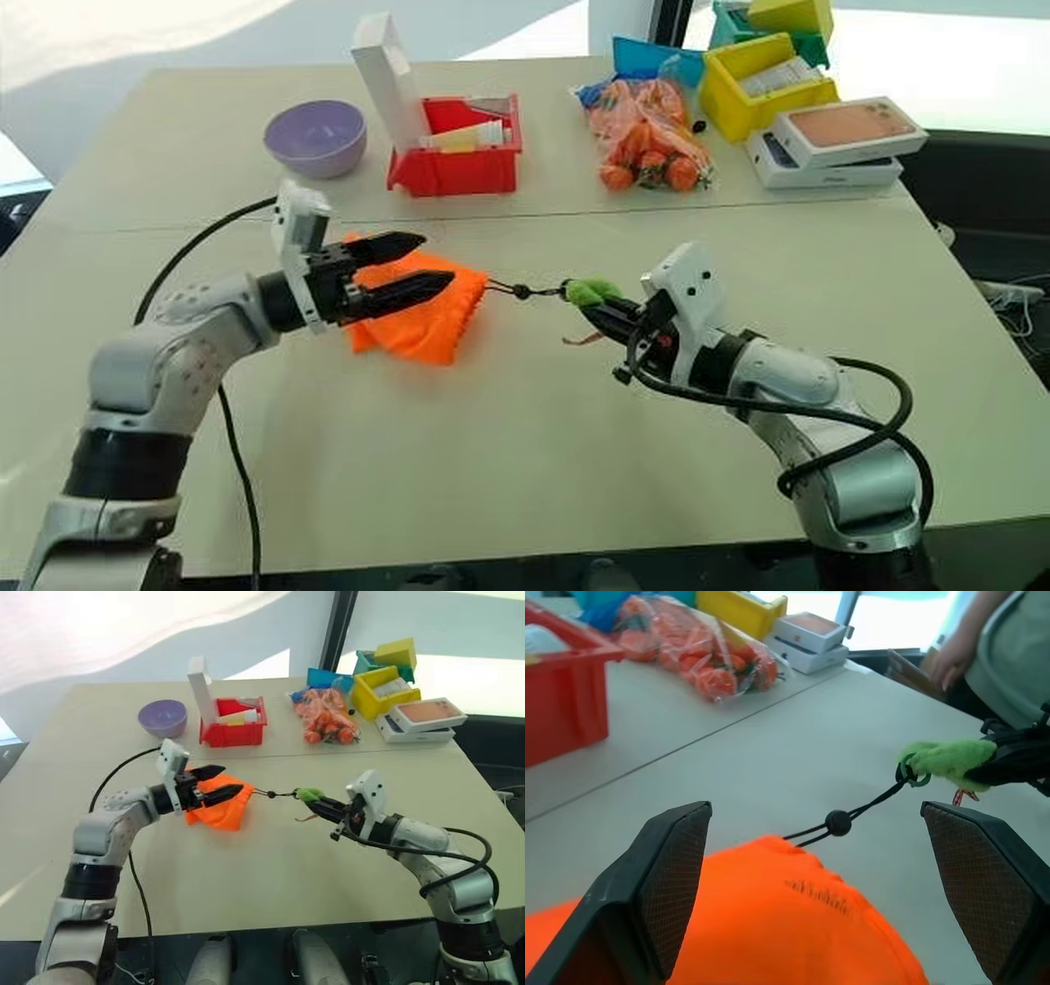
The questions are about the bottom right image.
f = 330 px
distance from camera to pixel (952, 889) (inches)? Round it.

3 in.

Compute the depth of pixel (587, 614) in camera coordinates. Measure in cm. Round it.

40 cm.

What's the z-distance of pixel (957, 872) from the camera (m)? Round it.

0.08 m.

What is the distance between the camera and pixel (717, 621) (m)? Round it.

0.40 m.

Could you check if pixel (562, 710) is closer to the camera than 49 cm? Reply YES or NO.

YES.

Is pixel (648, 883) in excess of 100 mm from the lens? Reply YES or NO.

NO.

